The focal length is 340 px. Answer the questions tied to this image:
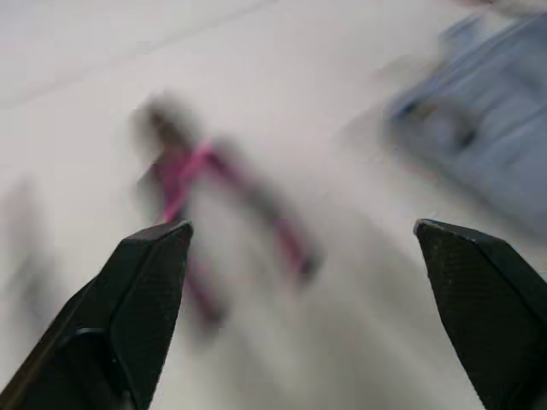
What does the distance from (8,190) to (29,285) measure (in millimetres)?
69

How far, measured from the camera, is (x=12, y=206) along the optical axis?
0.618 ft

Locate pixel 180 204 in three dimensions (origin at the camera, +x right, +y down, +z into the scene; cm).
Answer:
(-5.2, 0.0, 18.5)

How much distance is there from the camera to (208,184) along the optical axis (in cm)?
19.4

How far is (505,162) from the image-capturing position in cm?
20.1

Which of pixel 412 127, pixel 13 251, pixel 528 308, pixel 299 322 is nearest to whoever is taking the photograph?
pixel 528 308

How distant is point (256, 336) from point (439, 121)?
0.18m

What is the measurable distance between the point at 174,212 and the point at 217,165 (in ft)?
0.13

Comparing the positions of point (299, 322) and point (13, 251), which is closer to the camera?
point (299, 322)

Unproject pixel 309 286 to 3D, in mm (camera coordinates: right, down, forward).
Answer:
(17, 39, 158)

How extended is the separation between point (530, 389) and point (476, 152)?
17.7cm

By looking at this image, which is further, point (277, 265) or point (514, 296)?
point (277, 265)

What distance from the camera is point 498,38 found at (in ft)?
0.85

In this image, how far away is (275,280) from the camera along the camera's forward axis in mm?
162

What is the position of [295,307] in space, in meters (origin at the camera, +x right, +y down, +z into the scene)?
(0.009, 0.047, 0.153)

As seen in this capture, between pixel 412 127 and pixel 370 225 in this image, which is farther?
pixel 412 127

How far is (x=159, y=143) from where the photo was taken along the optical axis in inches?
8.31

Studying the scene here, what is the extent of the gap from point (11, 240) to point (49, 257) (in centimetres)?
2.6

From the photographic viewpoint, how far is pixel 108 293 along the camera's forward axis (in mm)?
60

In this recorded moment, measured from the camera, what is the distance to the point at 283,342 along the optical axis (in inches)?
5.63

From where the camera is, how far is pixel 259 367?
0.441ft

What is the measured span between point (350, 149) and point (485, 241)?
5.55 inches

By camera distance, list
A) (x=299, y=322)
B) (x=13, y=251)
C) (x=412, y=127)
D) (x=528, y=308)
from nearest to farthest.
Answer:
(x=528, y=308)
(x=299, y=322)
(x=13, y=251)
(x=412, y=127)
